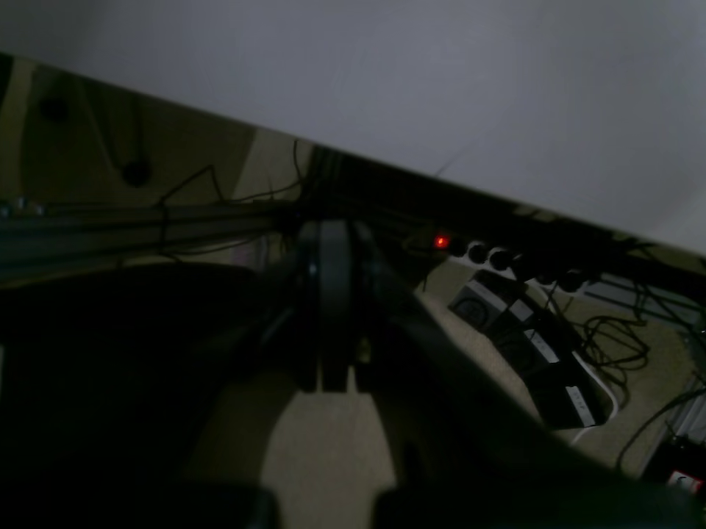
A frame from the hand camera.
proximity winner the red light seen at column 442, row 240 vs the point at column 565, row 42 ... the point at column 565, row 42
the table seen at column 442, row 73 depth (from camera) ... 154 mm
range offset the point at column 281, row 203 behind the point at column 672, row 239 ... 629 mm
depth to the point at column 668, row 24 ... 127 mm
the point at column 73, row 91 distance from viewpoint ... 1114 mm
